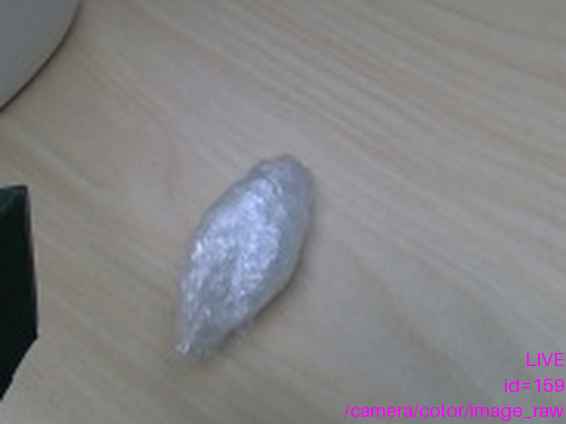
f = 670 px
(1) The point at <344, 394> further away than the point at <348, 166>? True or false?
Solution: false
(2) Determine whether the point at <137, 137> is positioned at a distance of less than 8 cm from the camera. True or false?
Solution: false
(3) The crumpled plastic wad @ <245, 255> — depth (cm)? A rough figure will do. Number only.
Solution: 16
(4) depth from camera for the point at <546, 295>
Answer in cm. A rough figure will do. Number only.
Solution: 17
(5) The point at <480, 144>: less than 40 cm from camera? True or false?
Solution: true
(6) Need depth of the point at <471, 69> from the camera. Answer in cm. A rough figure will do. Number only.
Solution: 21
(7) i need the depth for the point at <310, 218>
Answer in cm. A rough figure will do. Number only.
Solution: 19
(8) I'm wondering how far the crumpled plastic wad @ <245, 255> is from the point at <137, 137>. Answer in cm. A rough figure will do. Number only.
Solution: 6
